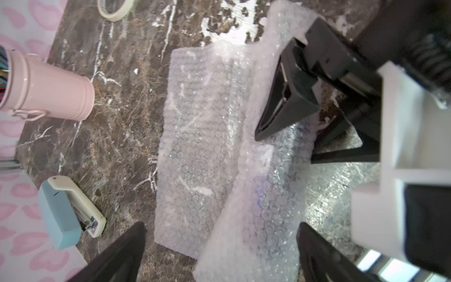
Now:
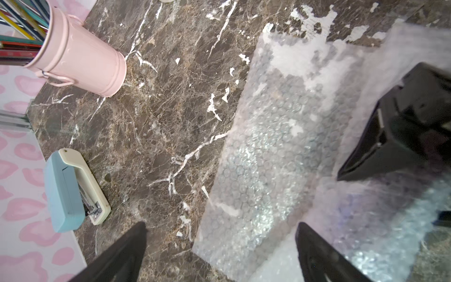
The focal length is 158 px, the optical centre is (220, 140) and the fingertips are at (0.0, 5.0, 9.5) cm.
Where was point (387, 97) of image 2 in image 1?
[287, 51]
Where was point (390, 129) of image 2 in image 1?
[293, 82]
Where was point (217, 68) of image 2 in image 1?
[170, 69]
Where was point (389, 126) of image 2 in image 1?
[291, 79]
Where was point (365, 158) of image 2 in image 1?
[275, 114]
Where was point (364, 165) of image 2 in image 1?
[275, 121]
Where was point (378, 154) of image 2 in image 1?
[285, 108]
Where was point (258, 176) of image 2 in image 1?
[222, 155]
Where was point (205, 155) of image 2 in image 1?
[175, 148]
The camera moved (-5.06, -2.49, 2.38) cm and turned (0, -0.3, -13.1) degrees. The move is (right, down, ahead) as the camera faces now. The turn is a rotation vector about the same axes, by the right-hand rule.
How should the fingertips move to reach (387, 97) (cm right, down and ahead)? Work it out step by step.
Match in image 1: (287, 51)
Lens distortion: small
Corrected for the turn = (287, 51) rotated by (0, 0.3, 13.1) degrees = (306, 68)
Disparity in x = 306 - 387 = -81 px
Pixels from centre = 306 - 220 = 86 px
Depth = (focal length × move right - pixels from centre × move ahead) / disparity = (158 × (-5.06) - 86 × 2.38) / (-81) = (-799.48 - 204.68) / (-81) = -1004.16 / (-81) = 12.4 cm
Right of the camera ≈ 13.2 cm
Down from the camera ≈ -3.2 cm
From the fingertips = (right, down, depth) - fingertips = (13.2, -3.2, 12.4) - (0.0, 5.0, 9.5) = (13.2, -8.2, 2.9) cm
Between the fingers? no
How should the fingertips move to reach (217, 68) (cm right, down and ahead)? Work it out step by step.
Match in image 1: (170, 69)
Lens distortion: small
Corrected for the turn = (170, 69) rotated by (0, 0.3, 13.1) degrees = (188, 60)
Disparity in x = 188 - 217 = -29 px
Pixels from centre = 188 - 220 = -32 px
Depth = (focal length × move right - pixels from centre × move ahead) / disparity = (158 × (-5.06) - (-32) × 2.38) / (-29) = (-799.48 - (-76.16)) / (-29) = -723.32 / (-29) = 24.9 cm
Right of the camera ≈ -0.5 cm
Down from the camera ≈ -10.6 cm
From the fingertips = (right, down, depth) - fingertips = (-0.5, -10.6, 24.9) - (0.0, 5.0, 9.5) = (-0.5, -15.6, 15.4) cm
Between the fingers? no
